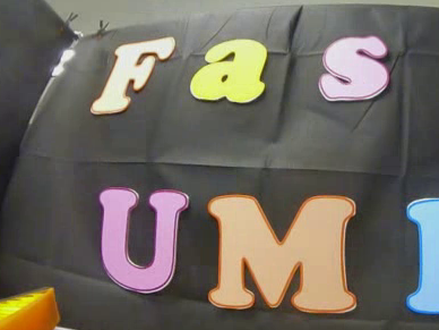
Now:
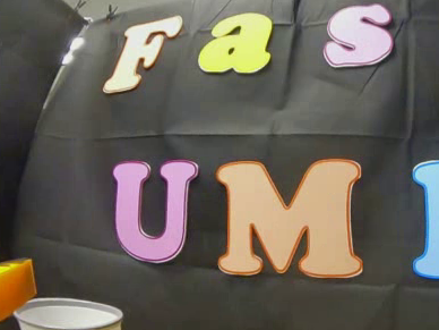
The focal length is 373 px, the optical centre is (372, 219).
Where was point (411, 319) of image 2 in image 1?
out of view
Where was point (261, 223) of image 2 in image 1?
[254, 258]
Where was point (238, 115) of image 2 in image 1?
[230, 145]
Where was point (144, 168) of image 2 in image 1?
[132, 196]
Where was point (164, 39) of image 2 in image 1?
[156, 61]
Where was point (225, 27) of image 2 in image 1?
[219, 53]
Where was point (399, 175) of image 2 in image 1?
[394, 212]
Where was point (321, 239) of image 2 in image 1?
[315, 275]
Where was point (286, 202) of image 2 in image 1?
[280, 237]
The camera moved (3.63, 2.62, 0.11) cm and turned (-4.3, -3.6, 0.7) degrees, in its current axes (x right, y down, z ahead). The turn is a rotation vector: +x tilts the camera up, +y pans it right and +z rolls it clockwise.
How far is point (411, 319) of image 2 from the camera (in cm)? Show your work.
In image 1: out of view, so can't triangulate
Depth ≈ 72.6 cm
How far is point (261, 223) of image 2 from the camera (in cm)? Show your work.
In image 1: (254, 258)
Lens distortion: too large to triangulate
Depth ≈ 77.3 cm
